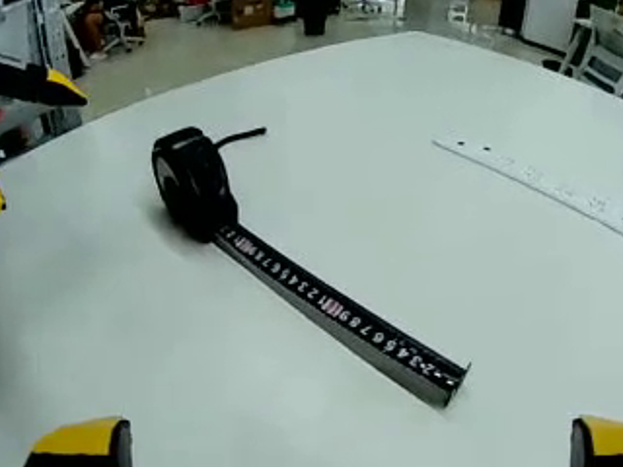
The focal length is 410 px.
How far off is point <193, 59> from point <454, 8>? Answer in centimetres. Close to 376.5 centimetres.
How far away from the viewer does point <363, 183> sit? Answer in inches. Its depth is about 16.6 inches.
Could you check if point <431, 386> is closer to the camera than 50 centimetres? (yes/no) Yes
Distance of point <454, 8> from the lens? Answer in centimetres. Around 494.8 centimetres.
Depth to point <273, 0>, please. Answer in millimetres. That's 4451 millimetres.
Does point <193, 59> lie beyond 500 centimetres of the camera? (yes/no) No
